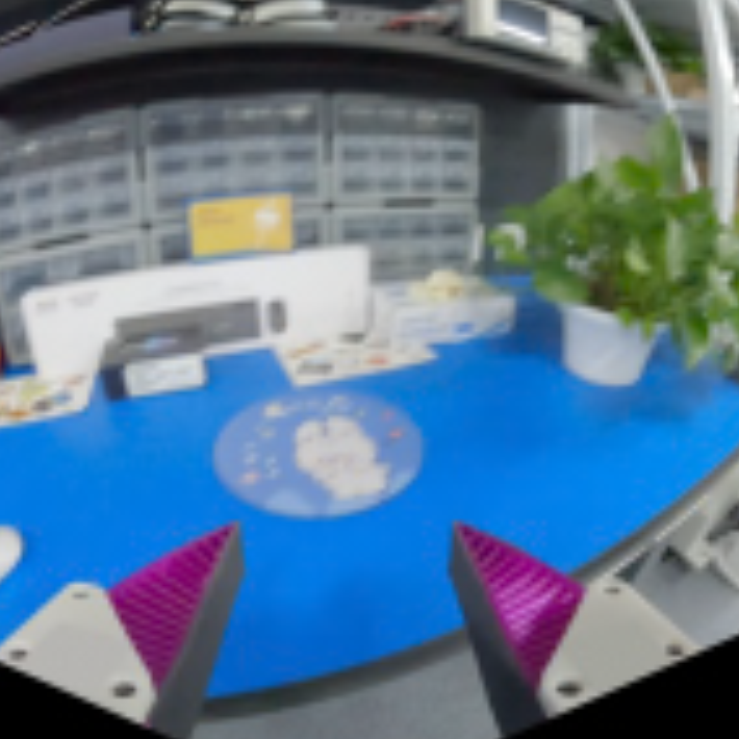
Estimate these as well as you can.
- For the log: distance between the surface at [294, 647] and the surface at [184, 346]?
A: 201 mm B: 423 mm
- B
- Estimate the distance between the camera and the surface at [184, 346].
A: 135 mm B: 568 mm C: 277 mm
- B
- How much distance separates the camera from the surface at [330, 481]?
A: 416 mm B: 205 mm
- A
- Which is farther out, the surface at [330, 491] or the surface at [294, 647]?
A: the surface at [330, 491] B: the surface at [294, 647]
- A
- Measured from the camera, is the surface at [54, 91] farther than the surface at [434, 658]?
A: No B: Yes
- B
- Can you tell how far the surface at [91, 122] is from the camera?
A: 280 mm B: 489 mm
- B
